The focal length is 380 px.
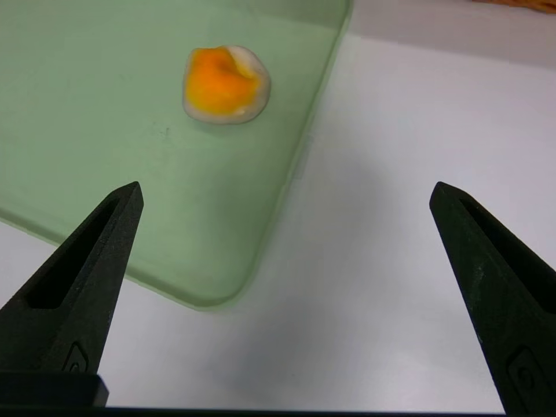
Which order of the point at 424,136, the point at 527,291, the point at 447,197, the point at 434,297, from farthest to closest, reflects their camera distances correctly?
the point at 424,136, the point at 434,297, the point at 447,197, the point at 527,291

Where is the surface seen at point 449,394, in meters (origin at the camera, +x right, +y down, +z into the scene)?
(0.100, 0.110, 0.226)

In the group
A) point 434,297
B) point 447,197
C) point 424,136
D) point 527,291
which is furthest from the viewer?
point 424,136

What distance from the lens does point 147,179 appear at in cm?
28.6

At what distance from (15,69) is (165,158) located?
7.35 inches

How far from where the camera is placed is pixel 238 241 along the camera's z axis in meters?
0.265

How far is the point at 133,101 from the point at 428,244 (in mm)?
248

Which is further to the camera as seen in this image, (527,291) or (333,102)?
(333,102)

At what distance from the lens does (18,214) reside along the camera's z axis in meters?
0.301

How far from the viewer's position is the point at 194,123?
28.8 centimetres

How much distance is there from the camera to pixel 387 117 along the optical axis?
266 millimetres

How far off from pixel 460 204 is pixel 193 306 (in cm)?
20.0

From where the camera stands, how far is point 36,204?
0.300 metres

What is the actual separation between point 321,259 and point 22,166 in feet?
0.872

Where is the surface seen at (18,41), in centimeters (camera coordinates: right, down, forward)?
(-24.6, -15.8, 33.7)

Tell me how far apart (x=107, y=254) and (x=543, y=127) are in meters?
0.270

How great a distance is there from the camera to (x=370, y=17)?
283mm

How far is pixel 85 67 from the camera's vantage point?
0.317 m

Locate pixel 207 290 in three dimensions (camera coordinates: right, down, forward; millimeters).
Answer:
(-50, 58, 262)

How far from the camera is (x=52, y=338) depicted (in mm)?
63

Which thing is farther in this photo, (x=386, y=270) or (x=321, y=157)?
(x=321, y=157)

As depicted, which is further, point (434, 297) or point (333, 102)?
point (333, 102)

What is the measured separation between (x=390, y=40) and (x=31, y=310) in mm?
282
